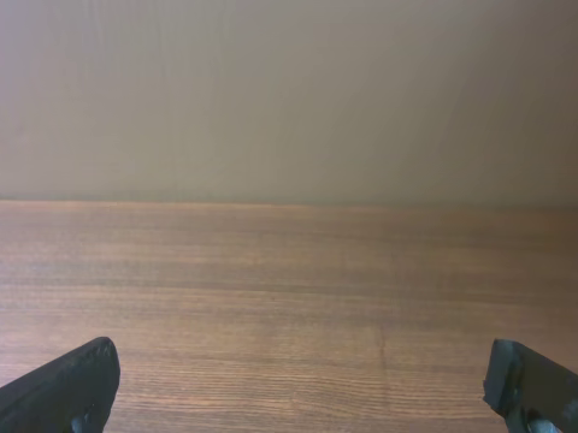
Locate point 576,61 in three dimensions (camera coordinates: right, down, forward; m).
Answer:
(0.415, -0.224, 0.537)

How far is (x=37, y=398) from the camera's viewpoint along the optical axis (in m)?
0.069

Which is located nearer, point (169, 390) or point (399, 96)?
point (169, 390)

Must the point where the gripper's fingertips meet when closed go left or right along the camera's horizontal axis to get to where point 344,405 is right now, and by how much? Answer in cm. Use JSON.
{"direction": "right", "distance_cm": 3.9}

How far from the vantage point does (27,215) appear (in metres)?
0.615

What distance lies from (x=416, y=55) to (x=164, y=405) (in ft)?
1.732

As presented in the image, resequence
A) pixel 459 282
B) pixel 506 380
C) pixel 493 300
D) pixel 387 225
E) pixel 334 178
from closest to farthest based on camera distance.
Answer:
pixel 506 380 < pixel 493 300 < pixel 459 282 < pixel 387 225 < pixel 334 178

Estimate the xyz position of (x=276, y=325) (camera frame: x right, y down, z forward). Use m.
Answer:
(-0.012, 0.106, 0.381)

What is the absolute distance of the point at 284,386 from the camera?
0.315 m

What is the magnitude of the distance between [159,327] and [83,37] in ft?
1.448

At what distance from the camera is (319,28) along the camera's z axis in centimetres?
54.2

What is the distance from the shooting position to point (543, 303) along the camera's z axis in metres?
0.401

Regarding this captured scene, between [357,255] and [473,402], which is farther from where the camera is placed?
[357,255]

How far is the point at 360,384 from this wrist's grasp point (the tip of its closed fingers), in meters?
0.248

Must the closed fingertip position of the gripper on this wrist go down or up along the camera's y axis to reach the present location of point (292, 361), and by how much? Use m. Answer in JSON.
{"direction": "down", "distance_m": 0.091}

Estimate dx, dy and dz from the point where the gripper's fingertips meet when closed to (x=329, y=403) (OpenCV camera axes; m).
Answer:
(0.027, 0.110, 0.204)

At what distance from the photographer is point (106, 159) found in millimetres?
643

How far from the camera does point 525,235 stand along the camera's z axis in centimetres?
54.0

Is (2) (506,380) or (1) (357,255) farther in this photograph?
(1) (357,255)

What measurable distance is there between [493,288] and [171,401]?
0.350 metres

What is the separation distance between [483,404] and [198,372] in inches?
9.07

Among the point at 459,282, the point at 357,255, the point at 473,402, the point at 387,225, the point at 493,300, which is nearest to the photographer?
the point at 473,402

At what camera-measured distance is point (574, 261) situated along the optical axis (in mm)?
473

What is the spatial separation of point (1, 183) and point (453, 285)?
71.8 cm

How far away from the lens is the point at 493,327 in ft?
1.216

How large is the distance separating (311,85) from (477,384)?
441 mm

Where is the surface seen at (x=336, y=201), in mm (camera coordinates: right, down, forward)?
(80, -25, 650)
